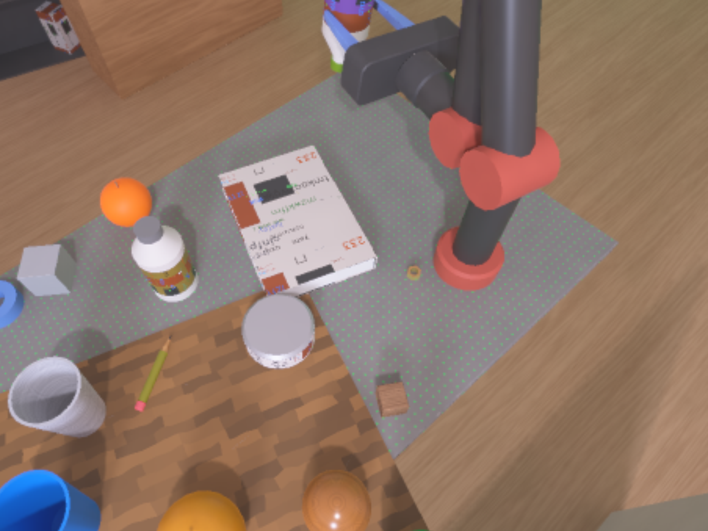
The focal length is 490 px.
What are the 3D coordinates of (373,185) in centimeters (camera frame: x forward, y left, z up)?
(72.3, -2.6, 11.5)

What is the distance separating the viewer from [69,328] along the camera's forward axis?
22.75 inches

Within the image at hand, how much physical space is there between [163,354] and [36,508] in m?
0.19

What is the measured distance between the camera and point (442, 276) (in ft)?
2.08

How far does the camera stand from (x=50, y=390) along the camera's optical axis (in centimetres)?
49.0

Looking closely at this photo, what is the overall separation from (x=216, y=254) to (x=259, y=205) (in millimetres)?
87

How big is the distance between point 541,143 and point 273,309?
1.068ft

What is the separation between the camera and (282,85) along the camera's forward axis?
1.87 metres

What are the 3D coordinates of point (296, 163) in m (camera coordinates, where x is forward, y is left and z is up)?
(0.699, 0.084, 0.145)

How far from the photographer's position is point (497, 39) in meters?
0.42

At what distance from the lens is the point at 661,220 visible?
1.58 m

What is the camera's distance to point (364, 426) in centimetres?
53.3

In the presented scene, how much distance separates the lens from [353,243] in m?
0.63
